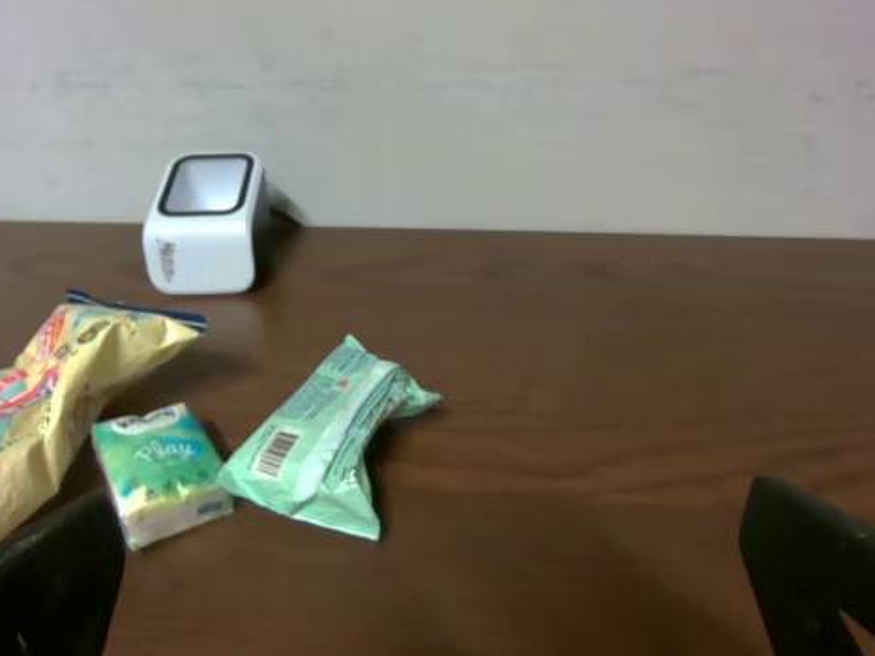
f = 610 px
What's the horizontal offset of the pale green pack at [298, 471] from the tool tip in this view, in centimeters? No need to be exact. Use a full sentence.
The lateral move that lines the hand up with the pale green pack at [298, 471] is 6 centimeters to the left.

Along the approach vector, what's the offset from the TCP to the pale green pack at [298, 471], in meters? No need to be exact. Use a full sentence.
The fingertips would come level with the pale green pack at [298, 471] after a forward move of 0.16 meters.

